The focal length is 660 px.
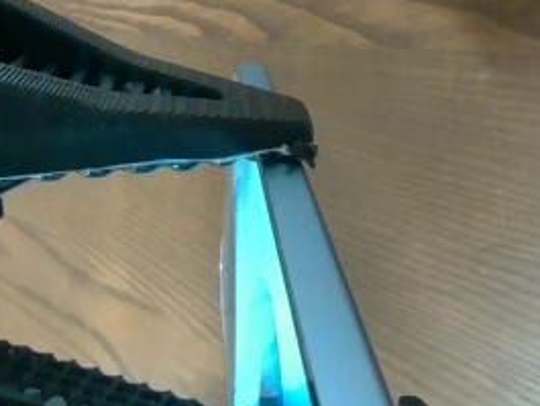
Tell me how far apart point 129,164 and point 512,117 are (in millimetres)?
183

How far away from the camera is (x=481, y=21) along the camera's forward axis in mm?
247

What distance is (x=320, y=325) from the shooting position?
0.069 meters

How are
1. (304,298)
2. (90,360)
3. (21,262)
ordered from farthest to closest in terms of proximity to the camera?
(21,262) > (90,360) > (304,298)

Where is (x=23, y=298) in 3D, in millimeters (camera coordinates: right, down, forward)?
(-237, 93, 645)

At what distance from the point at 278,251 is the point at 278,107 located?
0.105ft

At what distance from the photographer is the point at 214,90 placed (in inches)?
4.26

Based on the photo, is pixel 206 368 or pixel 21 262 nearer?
pixel 206 368

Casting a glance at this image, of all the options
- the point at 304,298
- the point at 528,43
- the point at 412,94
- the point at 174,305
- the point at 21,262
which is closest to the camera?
the point at 304,298

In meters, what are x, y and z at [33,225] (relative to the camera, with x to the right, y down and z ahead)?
(-0.215, 0.021, 0.613)

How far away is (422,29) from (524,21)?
0.150 ft

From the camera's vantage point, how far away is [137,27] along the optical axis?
1.471ft

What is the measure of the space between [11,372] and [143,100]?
0.289ft

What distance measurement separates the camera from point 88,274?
52.8 cm

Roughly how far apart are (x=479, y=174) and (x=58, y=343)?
1.464ft

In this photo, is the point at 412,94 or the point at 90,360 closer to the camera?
the point at 412,94

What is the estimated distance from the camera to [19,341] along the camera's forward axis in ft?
2.168

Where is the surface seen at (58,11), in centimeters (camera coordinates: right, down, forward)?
(-17.3, -15.6, 55.0)

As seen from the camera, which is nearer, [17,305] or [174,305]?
[174,305]

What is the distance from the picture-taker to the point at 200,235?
40.0cm

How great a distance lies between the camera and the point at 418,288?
0.274 metres

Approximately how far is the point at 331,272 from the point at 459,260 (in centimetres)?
19.3

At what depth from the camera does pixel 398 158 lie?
0.918 feet
